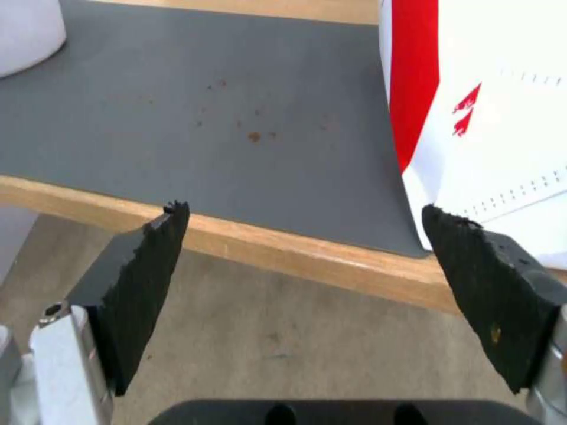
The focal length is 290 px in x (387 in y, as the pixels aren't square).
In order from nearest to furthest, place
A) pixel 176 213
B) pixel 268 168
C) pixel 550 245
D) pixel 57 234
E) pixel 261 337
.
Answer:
pixel 176 213 → pixel 550 245 → pixel 268 168 → pixel 261 337 → pixel 57 234

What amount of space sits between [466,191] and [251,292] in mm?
915

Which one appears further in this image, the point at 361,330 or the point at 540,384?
the point at 361,330

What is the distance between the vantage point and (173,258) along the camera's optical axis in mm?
116

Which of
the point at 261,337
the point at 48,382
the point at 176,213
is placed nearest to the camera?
the point at 48,382

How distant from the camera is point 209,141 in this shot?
12.61 inches

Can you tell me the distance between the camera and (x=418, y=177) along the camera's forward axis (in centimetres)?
21.9

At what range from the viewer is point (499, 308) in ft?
0.29

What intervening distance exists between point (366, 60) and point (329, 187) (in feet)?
0.77

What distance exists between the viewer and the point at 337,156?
0.31 metres

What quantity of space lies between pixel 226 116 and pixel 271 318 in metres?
0.75

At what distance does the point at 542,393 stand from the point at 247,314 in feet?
3.21

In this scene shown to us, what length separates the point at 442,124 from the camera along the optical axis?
193 mm

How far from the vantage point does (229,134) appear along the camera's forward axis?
32.8cm

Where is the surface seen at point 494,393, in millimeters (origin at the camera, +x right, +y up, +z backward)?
(651, -430, -885)

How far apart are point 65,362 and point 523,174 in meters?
0.25

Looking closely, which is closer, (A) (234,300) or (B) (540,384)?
(B) (540,384)

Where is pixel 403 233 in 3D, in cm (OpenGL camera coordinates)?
(10.2, -1.5, -24.7)

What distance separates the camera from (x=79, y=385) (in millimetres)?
62

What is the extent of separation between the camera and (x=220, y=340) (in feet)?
3.12

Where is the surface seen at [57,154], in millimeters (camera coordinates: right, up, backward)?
(-244, 44, -306)

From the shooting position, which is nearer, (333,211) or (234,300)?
(333,211)

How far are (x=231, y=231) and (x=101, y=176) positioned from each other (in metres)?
0.15
